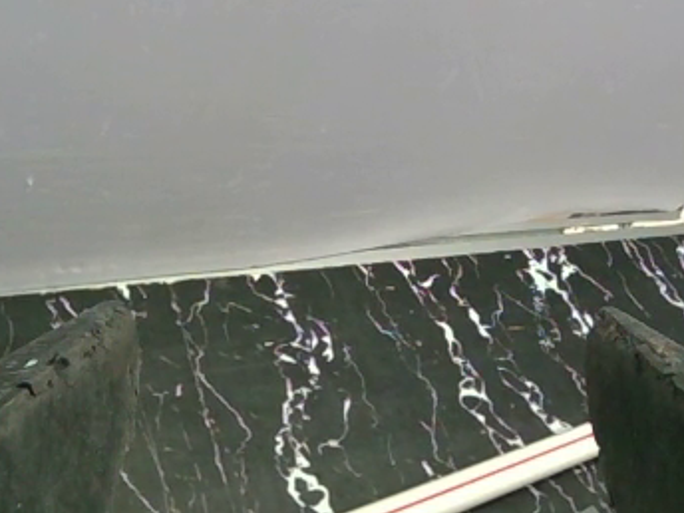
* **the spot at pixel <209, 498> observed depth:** 530 mm.
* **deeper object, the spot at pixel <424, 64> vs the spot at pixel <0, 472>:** The spot at pixel <424, 64>.
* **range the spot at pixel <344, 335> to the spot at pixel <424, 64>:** 208 mm.
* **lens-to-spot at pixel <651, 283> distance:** 806 mm.
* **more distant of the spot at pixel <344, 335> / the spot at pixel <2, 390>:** The spot at pixel <344, 335>.
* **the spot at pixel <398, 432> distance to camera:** 605 mm.
